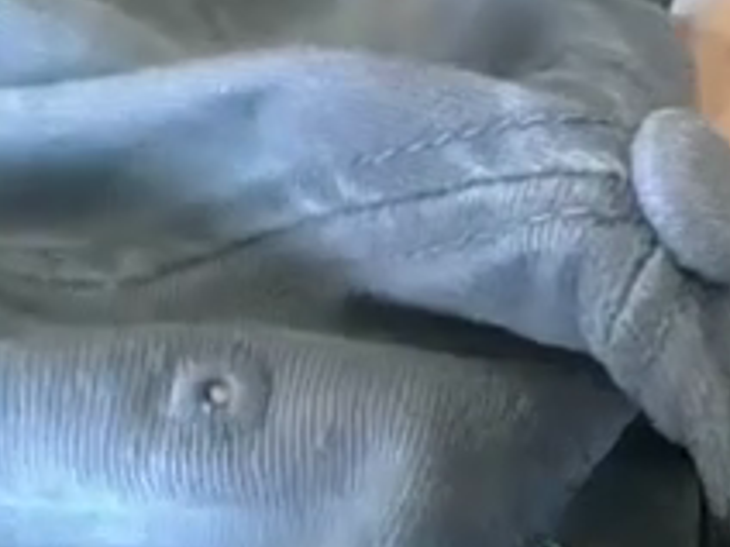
Q: Say the depth of the surface at column 411, row 218.
A) 115 mm B) 69 mm C) 191 mm D) 319 mm
A: A) 115 mm
Q: Which one is deeper in the image, the surface at column 714, row 12 or the surface at column 191, row 435?
A) the surface at column 191, row 435 B) the surface at column 714, row 12
A: B) the surface at column 714, row 12
Q: Quick one: depth of the surface at column 346, row 118?
A) 167 mm B) 118 mm C) 237 mm
A: B) 118 mm
Q: If I'm looking through this camera, how far away is the top button at column 690, row 197?
A) 53 mm B) 100 mm C) 186 mm D) 347 mm
A: B) 100 mm
Q: Is the camera more than 63 mm away from the surface at column 129, row 452?
A) Yes B) No
A: A) Yes
Q: What distance separates the surface at column 662, row 345 from the camera?
A) 96 mm B) 46 mm C) 66 mm
A: A) 96 mm
Q: camera to the surface at column 680, row 321 distance pls
A) 98 mm B) 196 mm C) 49 mm D) 391 mm
A: A) 98 mm
